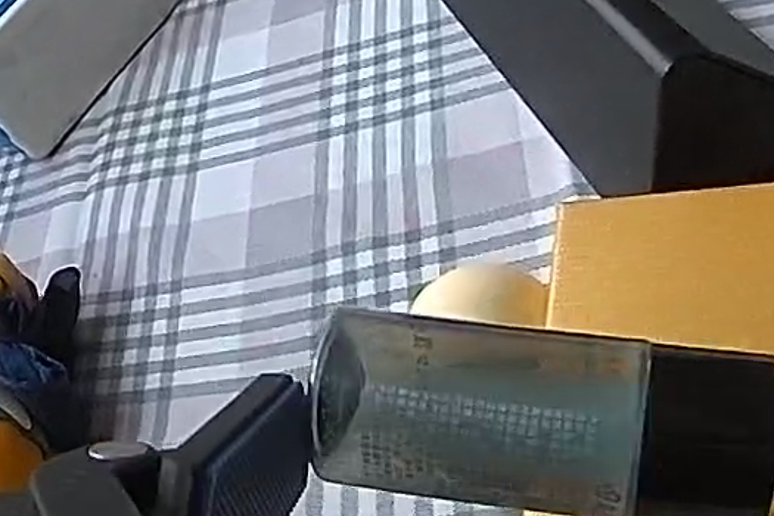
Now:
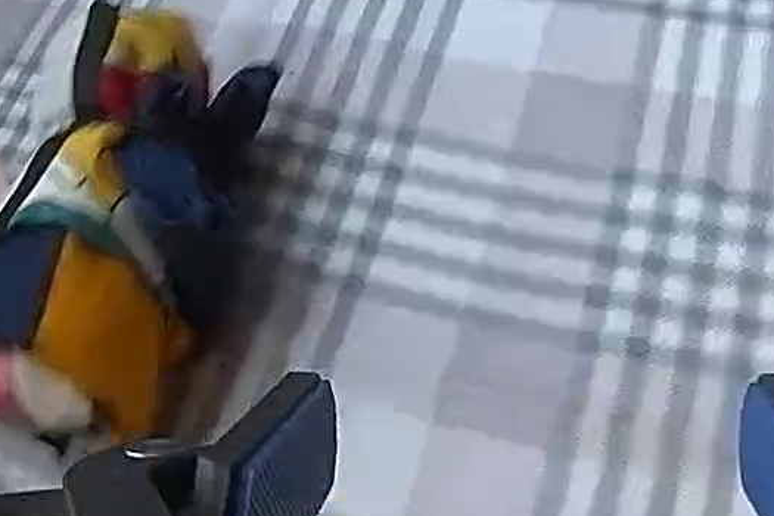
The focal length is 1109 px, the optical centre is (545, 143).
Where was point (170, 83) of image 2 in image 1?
[3, 300]
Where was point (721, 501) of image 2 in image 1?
hidden
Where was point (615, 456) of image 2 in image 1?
hidden
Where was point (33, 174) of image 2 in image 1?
out of view
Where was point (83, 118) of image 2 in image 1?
out of view
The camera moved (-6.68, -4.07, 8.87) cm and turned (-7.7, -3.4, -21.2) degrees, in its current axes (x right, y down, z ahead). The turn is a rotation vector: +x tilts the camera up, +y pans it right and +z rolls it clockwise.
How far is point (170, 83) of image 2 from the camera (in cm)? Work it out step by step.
In image 1: (3, 300)
Lens distortion: too large to triangulate
Depth ≈ 23.4 cm
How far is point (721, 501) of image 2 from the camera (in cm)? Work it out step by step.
In image 1: hidden, so can't triangulate
Depth ≈ 19.7 cm
